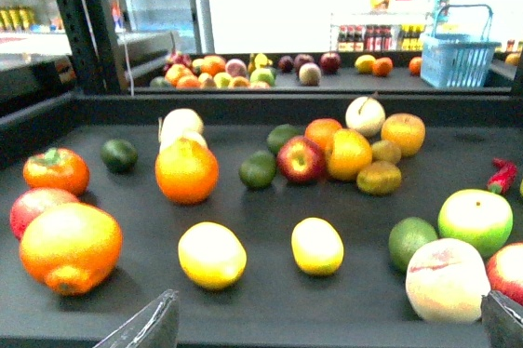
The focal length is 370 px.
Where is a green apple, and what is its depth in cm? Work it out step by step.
Position in the image: (475, 216)
Edges: (444, 203), (509, 235)
Size in pixels = sqrt((509 - 444)^2 + (235 - 203)^2) = 72 px
Physical size ≈ 8.4 cm
Distance = focal length * physical size / size in pixels = 370 * 8.4 / 72 = 43.2 cm
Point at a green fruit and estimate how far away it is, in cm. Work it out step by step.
Position in the image: (412, 233)
Edges: (391, 258), (426, 222)
Size in pixels = sqrt((426 - 391)^2 + (258 - 222)^2) = 50 px
Physical size ≈ 6.2 cm
Distance = focal length * physical size / size in pixels = 370 * 6.2 / 50 = 45.9 cm
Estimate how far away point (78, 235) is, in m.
0.375
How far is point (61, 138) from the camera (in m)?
0.845
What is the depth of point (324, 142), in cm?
67.9
